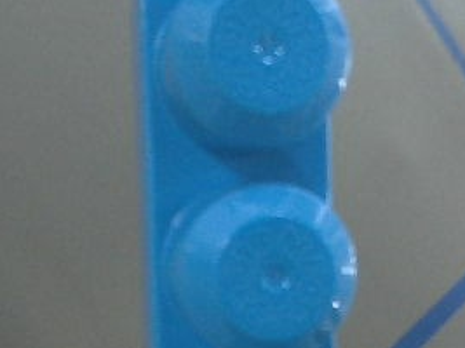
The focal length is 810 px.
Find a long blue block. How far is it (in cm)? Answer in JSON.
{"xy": [246, 53], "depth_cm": 11.1}
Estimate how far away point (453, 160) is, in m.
0.41
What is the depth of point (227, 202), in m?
0.11
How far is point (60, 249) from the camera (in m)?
0.29
